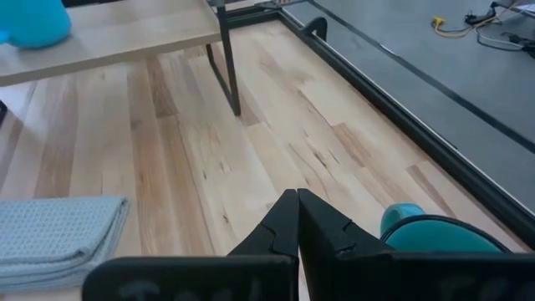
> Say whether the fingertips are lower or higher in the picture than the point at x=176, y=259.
higher
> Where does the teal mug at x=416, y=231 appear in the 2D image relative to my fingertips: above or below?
below
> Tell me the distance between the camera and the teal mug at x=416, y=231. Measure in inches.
9 inches
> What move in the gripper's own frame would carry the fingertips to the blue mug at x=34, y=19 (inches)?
12 inches left, 4 inches up, 10 inches forward
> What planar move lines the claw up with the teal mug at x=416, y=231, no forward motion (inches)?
4 inches right, 3 inches down
